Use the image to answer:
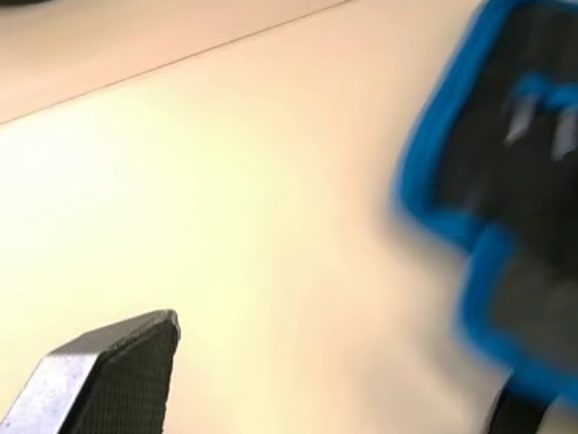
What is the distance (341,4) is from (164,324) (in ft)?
0.755

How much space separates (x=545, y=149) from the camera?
0.213m

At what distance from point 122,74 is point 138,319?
0.195 meters

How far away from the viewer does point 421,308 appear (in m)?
0.180

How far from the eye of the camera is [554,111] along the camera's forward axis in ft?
0.738

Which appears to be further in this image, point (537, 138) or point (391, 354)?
point (537, 138)

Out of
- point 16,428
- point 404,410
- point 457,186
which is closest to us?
point 16,428

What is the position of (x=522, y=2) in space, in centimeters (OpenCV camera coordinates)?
(10.0, -9.2, 26.9)

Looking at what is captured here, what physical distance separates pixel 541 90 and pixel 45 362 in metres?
0.210

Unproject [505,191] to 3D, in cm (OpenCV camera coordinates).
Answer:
(7.1, -0.8, 20.2)

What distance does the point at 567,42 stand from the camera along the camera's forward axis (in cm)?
24.9

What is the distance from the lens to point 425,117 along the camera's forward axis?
228 millimetres

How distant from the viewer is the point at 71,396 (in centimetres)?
6.9

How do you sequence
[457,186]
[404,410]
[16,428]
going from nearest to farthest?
1. [16,428]
2. [404,410]
3. [457,186]

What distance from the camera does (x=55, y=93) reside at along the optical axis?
0.267 m

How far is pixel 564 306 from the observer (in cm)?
17.3

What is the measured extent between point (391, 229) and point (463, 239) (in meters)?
0.023

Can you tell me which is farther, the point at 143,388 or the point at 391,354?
the point at 391,354

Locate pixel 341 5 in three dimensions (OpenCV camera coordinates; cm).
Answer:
(2.4, -9.5, 28.9)

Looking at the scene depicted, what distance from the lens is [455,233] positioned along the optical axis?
0.640 feet

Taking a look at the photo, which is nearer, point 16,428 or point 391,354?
point 16,428

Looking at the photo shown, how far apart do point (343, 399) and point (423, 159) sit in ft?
0.298

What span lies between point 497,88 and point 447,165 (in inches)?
1.82
